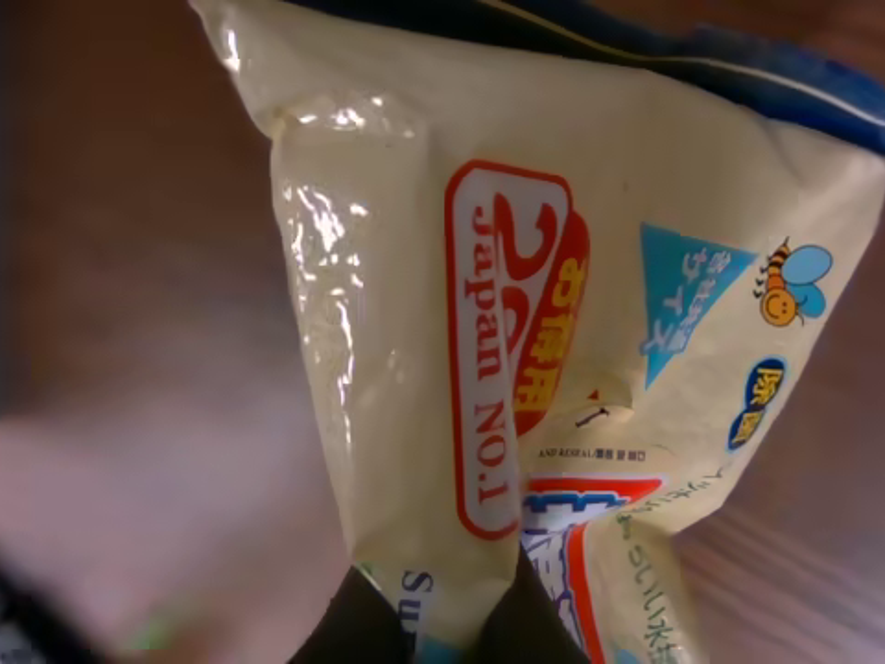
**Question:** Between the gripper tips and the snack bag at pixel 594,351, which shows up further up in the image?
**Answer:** the snack bag at pixel 594,351

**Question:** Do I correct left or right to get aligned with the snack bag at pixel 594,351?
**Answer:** right

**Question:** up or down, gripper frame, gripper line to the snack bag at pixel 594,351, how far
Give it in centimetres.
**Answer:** up 1.7 cm

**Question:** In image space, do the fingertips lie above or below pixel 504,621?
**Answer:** above

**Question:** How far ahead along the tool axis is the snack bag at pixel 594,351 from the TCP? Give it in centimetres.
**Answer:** 3.6 cm

